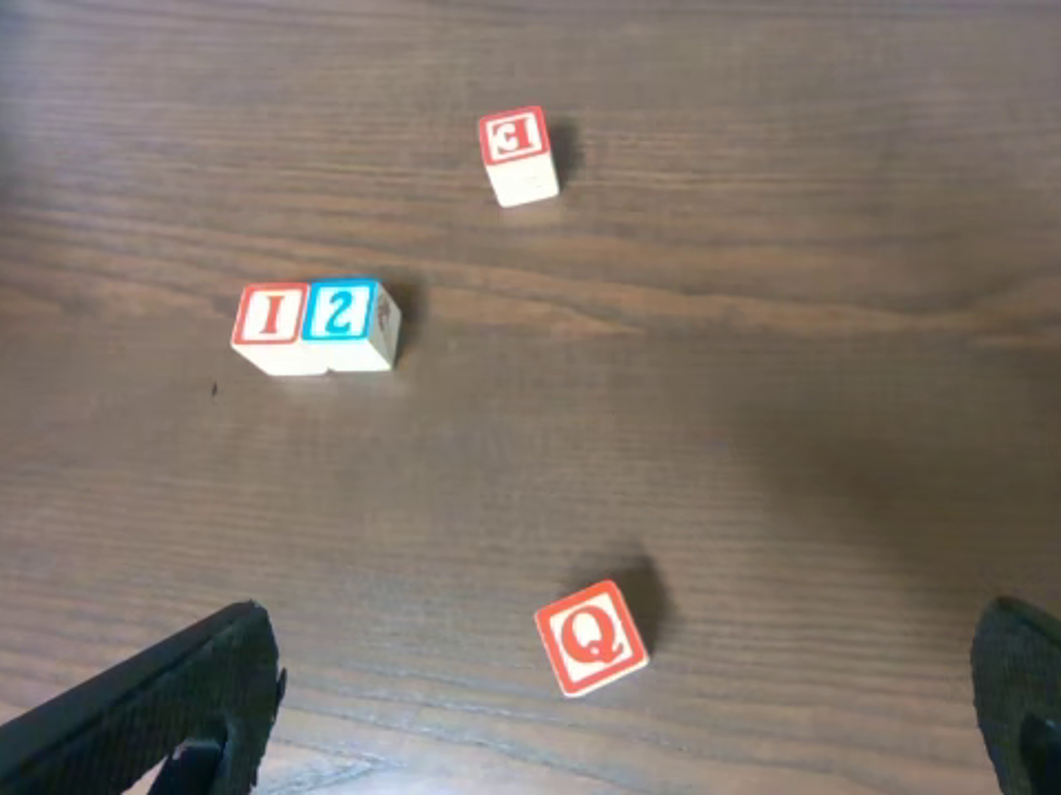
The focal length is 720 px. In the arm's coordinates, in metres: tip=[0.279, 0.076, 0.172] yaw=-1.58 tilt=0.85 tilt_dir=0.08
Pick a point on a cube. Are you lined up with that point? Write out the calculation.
Cube: pixel (516, 142)
Where the gripper would land if lowered vertically: (665, 694)
Error right in the picture ≈ -0.062 m
Error up in the picture ≈ 0.230 m
Picture right, in the arm's axes = (cos(yaw), sin(yaw)) = (cos(-1.58), sin(-1.58)) = (-0.009, -1.000)
Picture up, in the arm's axes = (-sin(yaw), cos(yaw)) = (1.000, -0.009)
Move = error right × picture right + error up × picture up = -0.062 × (-0.009, -1.000) + 0.230 × (1.000, -0.009) = (0.231, 0.060) m
New position = tip + move = (0.279, 0.076) + (0.231, 0.060) = (0.510, 0.136) m
Length of the move = √(0.231² + 0.060²) = 0.239 m
Lined up (within 0.02 m)? 0.239 ≥ 0.02, so no
